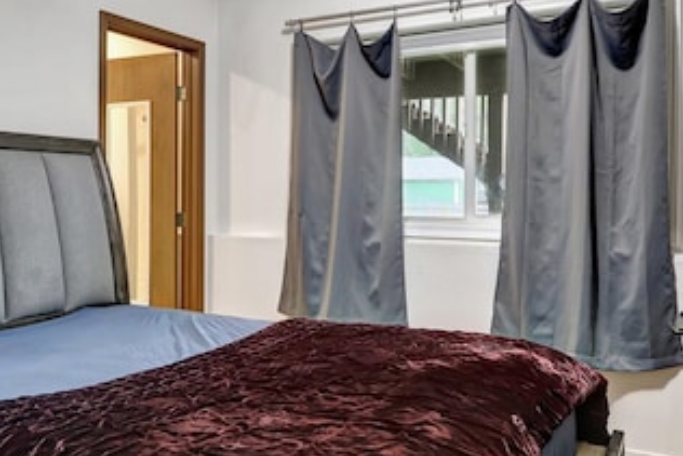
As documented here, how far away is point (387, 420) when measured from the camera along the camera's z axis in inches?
56.0

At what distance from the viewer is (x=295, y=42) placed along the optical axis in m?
3.84

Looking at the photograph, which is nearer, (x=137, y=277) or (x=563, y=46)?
(x=563, y=46)

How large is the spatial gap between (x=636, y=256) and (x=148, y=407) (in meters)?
2.28

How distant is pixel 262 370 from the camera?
1871 mm

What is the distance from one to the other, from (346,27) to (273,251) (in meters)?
1.39

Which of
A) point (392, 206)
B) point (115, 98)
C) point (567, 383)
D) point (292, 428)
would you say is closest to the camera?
point (292, 428)

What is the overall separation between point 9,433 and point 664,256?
264 centimetres

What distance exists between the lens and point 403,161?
3.69 meters

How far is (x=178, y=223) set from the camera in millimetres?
4132

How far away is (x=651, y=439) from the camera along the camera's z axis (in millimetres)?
3100

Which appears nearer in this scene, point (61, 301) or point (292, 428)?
point (292, 428)

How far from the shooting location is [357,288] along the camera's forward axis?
12.0ft

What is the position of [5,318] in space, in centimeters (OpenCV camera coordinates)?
(-139, 37, 266)

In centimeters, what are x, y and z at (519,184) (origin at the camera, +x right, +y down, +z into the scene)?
(84, -21, 325)

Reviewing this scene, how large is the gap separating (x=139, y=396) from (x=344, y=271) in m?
2.12

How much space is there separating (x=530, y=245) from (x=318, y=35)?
5.60 feet

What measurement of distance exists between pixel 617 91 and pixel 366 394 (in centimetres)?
210

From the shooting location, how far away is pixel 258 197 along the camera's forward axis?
4.14m

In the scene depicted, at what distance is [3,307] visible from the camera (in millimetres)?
2653

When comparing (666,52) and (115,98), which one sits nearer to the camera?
(666,52)

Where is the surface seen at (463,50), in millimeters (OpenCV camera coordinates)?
(643, -952, 3578)

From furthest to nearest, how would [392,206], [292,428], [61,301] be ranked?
1. [392,206]
2. [61,301]
3. [292,428]
